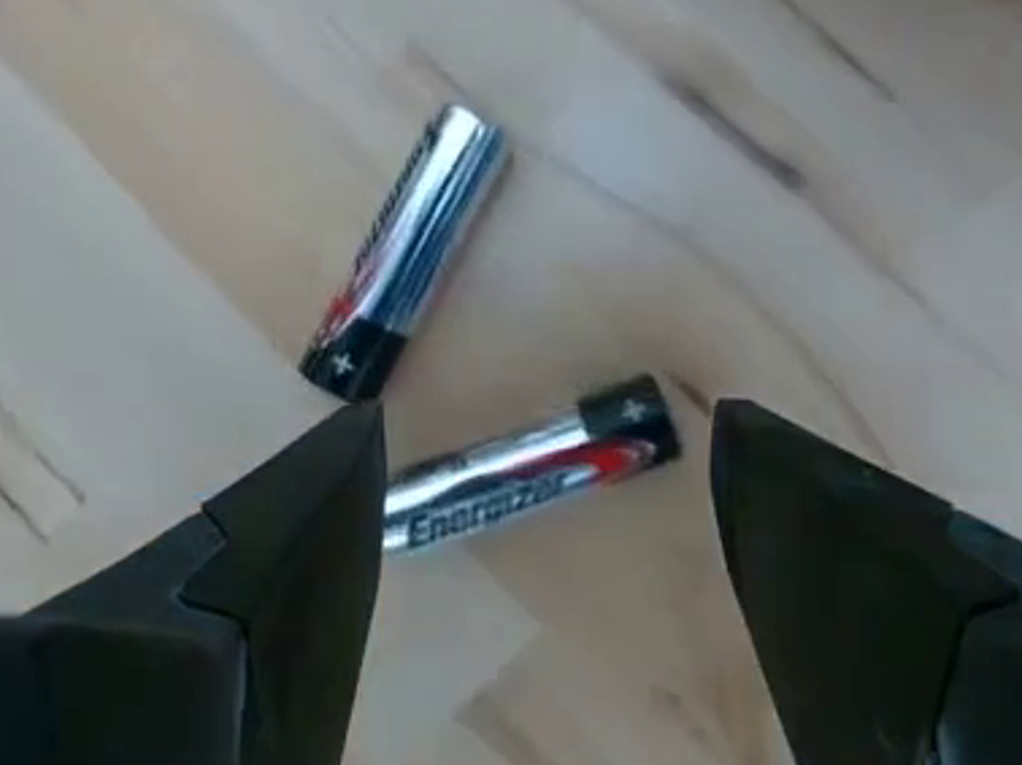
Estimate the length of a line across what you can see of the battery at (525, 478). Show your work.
Physical size ≈ 1.2 cm
Opposite edges: (508, 435), (536, 506)
Apparent size = √((536 - 508)² + (506 - 435)²) = 76 px
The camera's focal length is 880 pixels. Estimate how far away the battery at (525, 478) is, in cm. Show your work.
Depth = focal length × physical size / apparent size = 880 × 1.2 / 76 = 13.9 cm
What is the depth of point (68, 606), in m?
0.061
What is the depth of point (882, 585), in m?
0.067
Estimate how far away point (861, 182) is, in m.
0.138
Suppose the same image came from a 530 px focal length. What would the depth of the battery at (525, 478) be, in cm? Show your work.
Depth = focal length × physical size / apparent size = 530 × 1.2 / 76 = 8.4 cm
